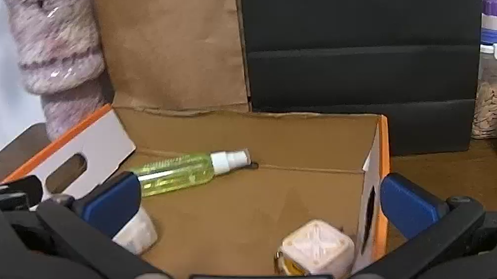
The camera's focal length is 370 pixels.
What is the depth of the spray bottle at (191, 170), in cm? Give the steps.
True span ≈ 3.4 cm
Endpoints: (188, 154), (195, 186)
Span in the image = √((195 - 188)² + (186 - 154)²) = 33 px
Distance = focal length × true span / span in the image = 370 × 3.4 / 33 = 38.1 cm
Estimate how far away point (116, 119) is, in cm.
44.2
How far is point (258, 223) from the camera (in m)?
0.325
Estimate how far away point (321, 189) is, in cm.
35.9
